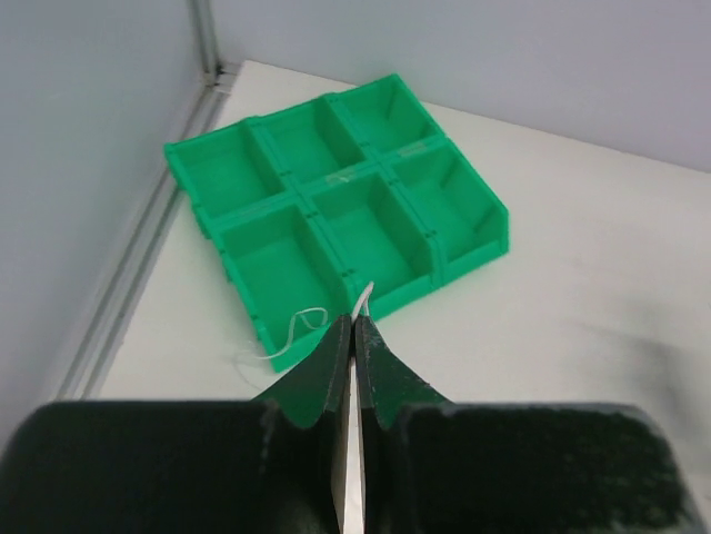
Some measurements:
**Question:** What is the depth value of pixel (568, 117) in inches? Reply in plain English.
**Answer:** The depth is 29.3 inches.

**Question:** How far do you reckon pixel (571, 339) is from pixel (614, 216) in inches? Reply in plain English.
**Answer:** approx 9.9 inches

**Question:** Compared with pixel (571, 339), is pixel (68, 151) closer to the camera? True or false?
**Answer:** True.

